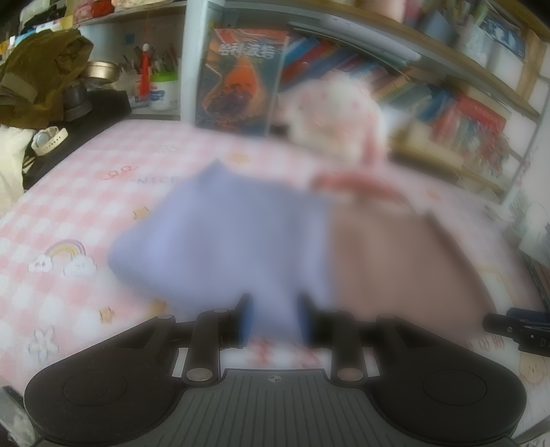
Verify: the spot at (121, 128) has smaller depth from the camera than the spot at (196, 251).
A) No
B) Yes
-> A
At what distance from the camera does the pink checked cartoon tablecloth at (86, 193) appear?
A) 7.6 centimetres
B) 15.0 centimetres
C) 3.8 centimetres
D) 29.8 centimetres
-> D
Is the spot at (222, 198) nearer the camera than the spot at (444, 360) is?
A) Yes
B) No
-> B
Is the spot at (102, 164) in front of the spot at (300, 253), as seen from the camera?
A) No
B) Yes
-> A
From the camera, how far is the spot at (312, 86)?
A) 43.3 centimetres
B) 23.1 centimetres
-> A
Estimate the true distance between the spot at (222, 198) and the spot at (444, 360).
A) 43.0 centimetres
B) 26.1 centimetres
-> B
